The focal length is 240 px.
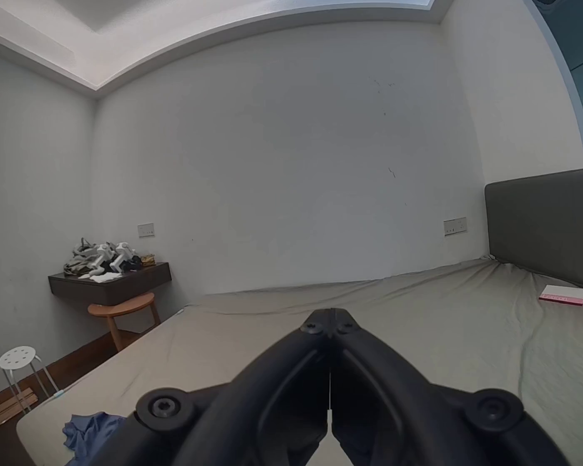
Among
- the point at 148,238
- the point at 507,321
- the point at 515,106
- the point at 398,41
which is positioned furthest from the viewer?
the point at 148,238

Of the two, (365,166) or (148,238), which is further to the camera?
(148,238)

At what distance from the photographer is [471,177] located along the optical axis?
4.021ft

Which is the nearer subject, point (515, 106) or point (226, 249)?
point (515, 106)

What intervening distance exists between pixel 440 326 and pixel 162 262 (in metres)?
1.758

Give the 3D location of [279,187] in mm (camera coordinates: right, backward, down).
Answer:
(-76, -1446, -277)

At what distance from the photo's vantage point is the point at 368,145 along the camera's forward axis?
1.330 meters

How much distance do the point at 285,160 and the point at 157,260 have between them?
4.018 ft

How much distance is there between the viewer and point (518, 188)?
2.756ft

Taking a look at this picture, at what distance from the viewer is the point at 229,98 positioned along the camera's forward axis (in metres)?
1.440

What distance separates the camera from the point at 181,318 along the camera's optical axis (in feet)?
3.950

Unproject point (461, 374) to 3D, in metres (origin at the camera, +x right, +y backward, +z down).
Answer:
(0.430, -0.453, 0.403)

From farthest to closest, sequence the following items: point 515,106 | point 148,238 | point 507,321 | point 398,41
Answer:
point 148,238 → point 398,41 → point 515,106 → point 507,321

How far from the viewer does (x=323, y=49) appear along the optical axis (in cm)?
129.8

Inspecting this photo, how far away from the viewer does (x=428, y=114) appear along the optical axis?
123.5 centimetres

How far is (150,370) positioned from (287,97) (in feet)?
5.309

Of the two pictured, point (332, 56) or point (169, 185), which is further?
point (169, 185)

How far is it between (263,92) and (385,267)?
1.399 meters

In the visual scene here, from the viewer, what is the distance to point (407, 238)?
134.7 cm

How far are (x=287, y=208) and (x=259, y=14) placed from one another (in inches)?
57.58

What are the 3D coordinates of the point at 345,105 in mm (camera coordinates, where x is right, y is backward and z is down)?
(324, -1324, -806)

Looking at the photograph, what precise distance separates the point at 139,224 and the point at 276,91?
4.684 ft

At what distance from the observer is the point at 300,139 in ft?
4.574
